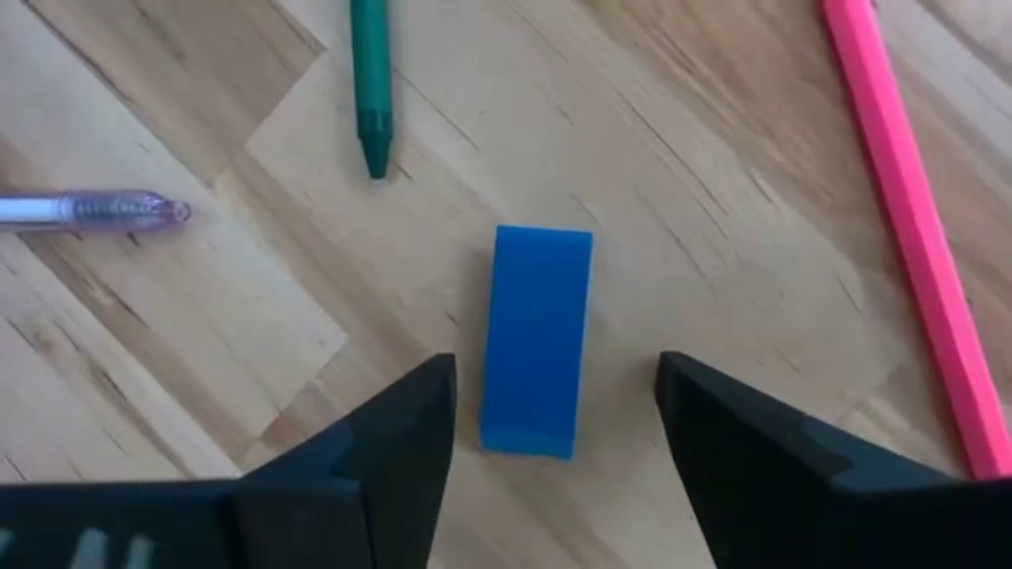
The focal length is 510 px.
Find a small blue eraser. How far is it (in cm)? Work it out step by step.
Position in the image: (543, 255)
Edge pixels: (525, 452), (545, 229)
Apparent size = √((545 - 525)² + (452 - 229)²) = 224 px
Physical size ≈ 4.7 cm
Depth = focal length × physical size / apparent size = 510 × 4.7 / 224 = 10.7 cm
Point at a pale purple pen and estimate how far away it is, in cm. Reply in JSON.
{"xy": [106, 211], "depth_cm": 12.0}
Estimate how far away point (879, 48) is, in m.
0.10
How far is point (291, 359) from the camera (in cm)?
12.1
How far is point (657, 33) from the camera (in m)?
0.11
